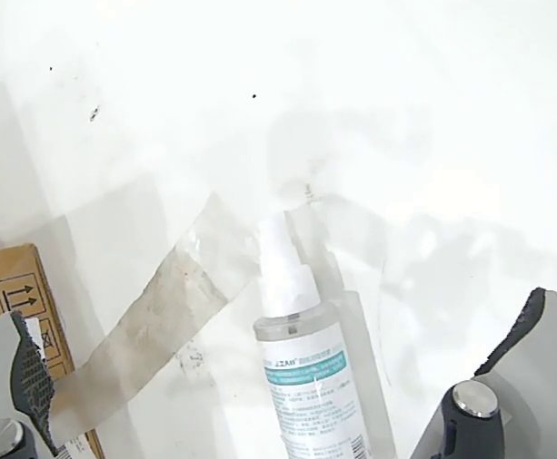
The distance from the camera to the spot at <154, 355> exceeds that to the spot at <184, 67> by 5.1 cm.
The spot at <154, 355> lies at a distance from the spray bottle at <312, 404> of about 14.4 cm.
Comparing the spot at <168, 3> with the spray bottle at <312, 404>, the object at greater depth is the spot at <168, 3>.
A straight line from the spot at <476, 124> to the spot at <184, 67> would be 14.8 cm long.
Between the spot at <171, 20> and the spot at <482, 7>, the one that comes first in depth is the spot at <482, 7>.
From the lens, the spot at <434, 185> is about 17.5 cm away.
